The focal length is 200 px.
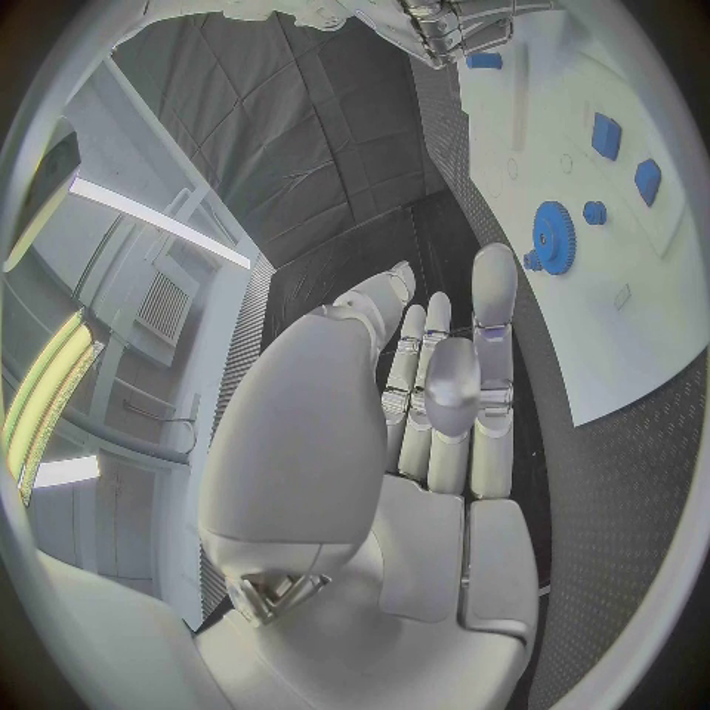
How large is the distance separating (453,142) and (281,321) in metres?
1.094

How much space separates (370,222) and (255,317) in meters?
0.935

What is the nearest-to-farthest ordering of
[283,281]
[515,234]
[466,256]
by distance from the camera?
[515,234] → [466,256] → [283,281]

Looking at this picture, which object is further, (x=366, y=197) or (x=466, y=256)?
(x=366, y=197)

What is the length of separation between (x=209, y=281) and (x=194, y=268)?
222 millimetres

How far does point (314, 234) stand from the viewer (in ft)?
4.125

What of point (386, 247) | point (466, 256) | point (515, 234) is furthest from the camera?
point (386, 247)

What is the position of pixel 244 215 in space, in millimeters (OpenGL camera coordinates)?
(-752, 755, -1094)

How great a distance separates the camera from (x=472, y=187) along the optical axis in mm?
297

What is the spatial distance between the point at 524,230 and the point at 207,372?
1.857 meters

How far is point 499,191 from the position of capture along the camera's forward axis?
8.41 inches

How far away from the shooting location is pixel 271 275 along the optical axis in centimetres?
141.9

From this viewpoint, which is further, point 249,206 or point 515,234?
point 249,206

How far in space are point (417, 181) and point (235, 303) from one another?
61.53 inches

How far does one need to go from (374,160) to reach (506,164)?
101.7 cm

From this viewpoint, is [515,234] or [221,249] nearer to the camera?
[515,234]

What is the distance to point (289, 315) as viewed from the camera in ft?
3.759

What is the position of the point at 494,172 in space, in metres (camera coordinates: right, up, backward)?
(0.201, 0.216, -0.206)

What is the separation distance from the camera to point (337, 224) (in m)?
1.209

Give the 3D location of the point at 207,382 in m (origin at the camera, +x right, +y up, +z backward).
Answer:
(-1.174, -0.163, -1.316)

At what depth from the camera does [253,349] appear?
1.180 m

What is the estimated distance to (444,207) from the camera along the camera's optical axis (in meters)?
0.945

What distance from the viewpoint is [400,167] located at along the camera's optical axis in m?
0.943
